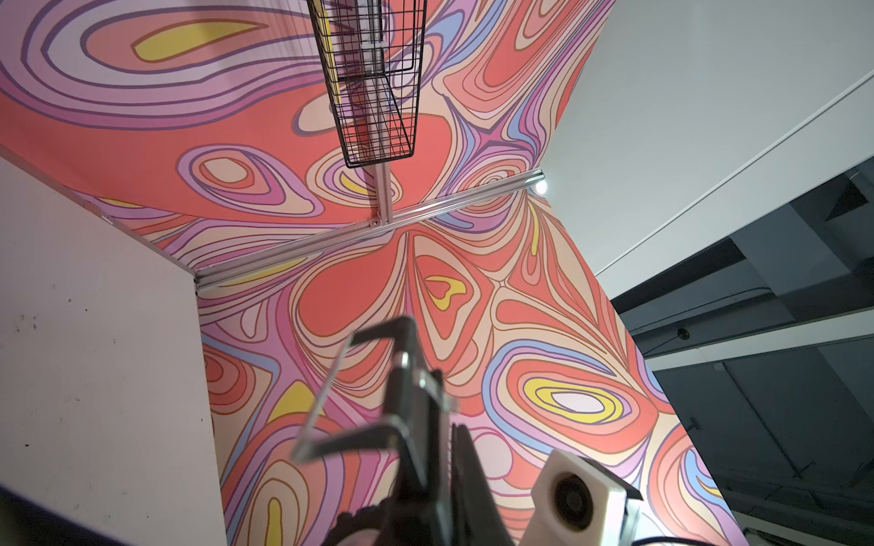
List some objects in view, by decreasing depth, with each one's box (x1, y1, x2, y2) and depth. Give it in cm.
1. metal rail: [196, 169, 545, 291], 70.8 cm
2. metal rail: [369, 162, 393, 225], 65.1 cm
3. black wire basket: [308, 0, 426, 168], 42.3 cm
4. white camera: [519, 450, 642, 546], 14.9 cm

